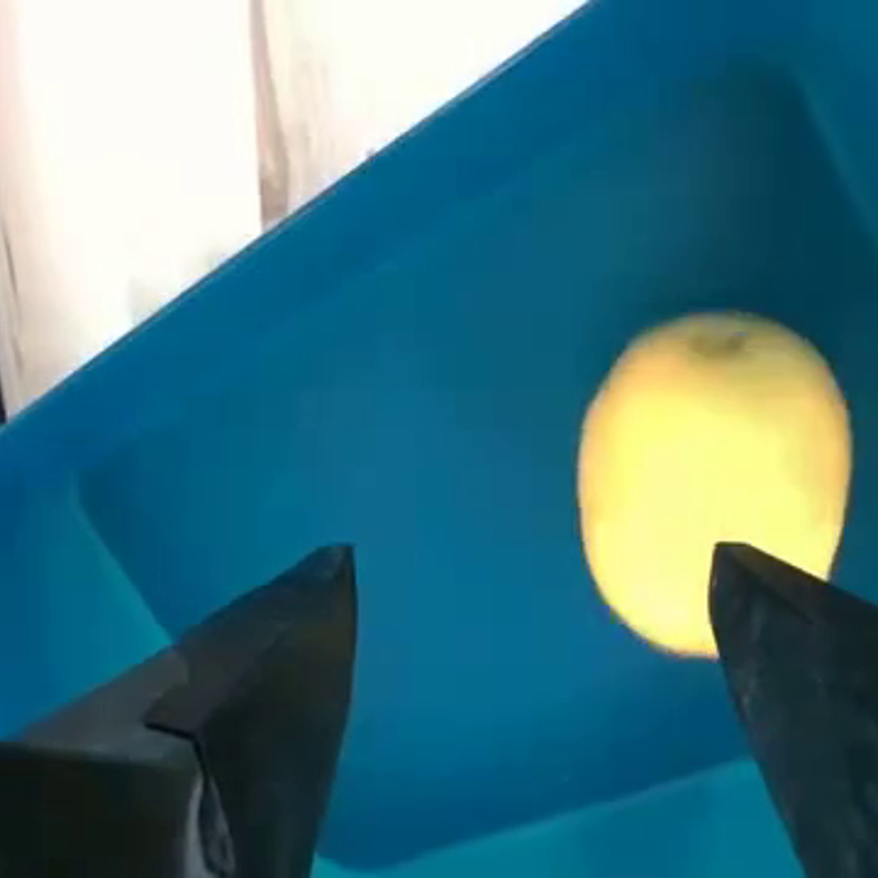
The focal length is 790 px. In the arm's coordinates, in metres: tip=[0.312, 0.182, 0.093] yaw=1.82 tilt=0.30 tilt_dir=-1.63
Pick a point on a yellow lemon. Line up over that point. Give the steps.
Yellow lemon: at (715, 423)
Spot straight below the gripper: (598, 452)
Offset right in the image ≈ 0.024 m
Offset up in the image ≈ 0.009 m
Image right, in the arm's axes = (cos(yaw), sin(yaw)) = (cos(1.82), sin(1.82)) = (-0.247, 0.969)
Image up, in the arm's axes = (-sin(yaw), cos(yaw)) = (-0.969, -0.247)
Move = offset right × image right + offset up × image up = 0.024 × (-0.247, 0.969) + 0.009 × (-0.969, -0.247) = (-0.015, 0.021) m
New position = tip + move = (0.312, 0.182) + (-0.015, 0.021) = (0.297, 0.203) m
Length of the move = √((-0.015)² + 0.021²) = 0.026 m
Lined up before the move (within 0.02 m)? 0.026 ≥ 0.02, so no
